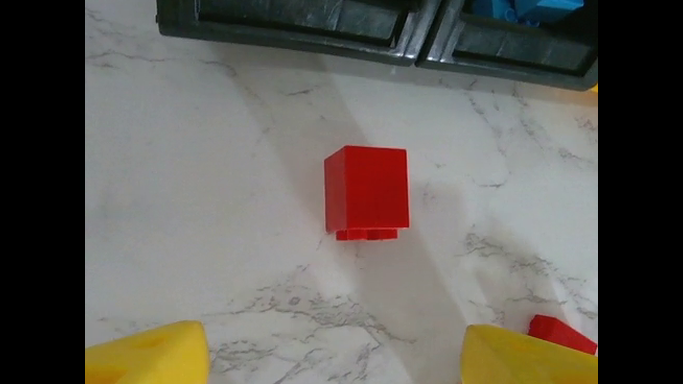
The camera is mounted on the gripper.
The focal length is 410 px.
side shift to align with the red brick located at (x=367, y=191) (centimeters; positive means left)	-1.3
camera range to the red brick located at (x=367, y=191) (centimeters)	18.8
